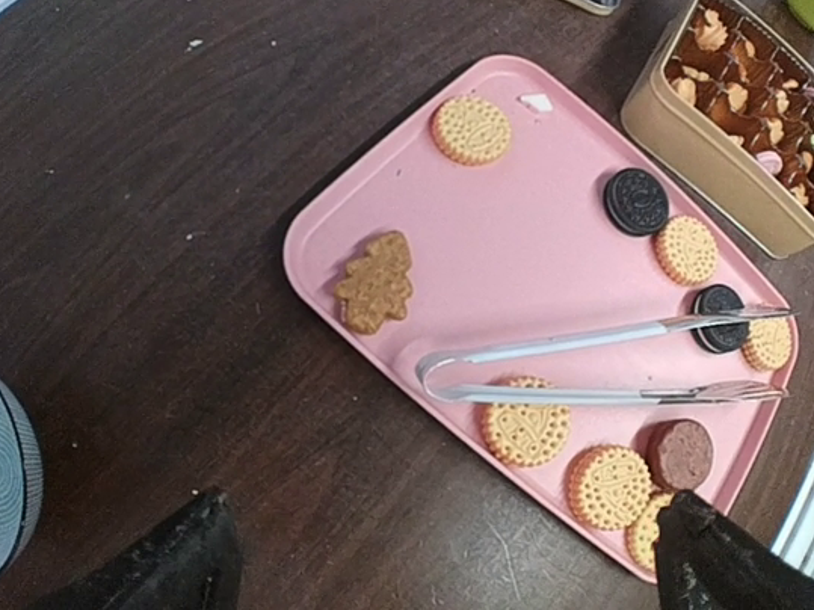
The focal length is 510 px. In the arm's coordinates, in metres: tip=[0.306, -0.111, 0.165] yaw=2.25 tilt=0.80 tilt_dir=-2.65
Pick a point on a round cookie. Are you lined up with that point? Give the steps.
Round cookie: pixel (609, 482)
Where the gripper would land if it went straight down: (388, 478)
Error right in the picture ≈ 0.117 m
Error up in the picture ≈ -0.007 m
Picture right, in the arm's axes = (cos(yaw), sin(yaw)) = (cos(2.25), sin(2.25)) = (-0.628, 0.778)
Picture up, in the arm's axes = (-sin(yaw), cos(yaw)) = (-0.778, -0.628)
Move = error right · picture right + error up · picture up = 0.117 · (-0.628, 0.778) + (-0.007) · (-0.778, -0.628) = (-0.068, 0.095) m
Target = tip + move = (0.306, -0.111) + (-0.068, 0.095) = (0.238, -0.016) m
Distance to move = √((-0.068)² + 0.095²) = 0.117 m
Lined up (within 0.02 m)? 0.117 ≥ 0.02, so no
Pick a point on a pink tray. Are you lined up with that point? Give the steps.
Pink tray: pixel (518, 251)
Where the gripper would land if it went straight down: (388, 478)
Error right in the picture ≈ 0.071 m
Error up in the picture ≈ 0.126 m
Picture right, in the arm's axes = (cos(yaw), sin(yaw)) = (cos(2.25), sin(2.25)) = (-0.628, 0.778)
Picture up, in the arm's axes = (-sin(yaw), cos(yaw)) = (-0.778, -0.628)
Move = error right · picture right + error up · picture up = 0.071 · (-0.628, 0.778) + 0.126 · (-0.778, -0.628) = (-0.143, -0.024) m
Target = tip + move = (0.306, -0.111) + (-0.143, -0.024) = (0.163, -0.135) m
Distance to move = √((-0.143)² + (-0.024)²) = 0.145 m
Lined up (within 0.02 m)? 0.145 ≥ 0.02, so no
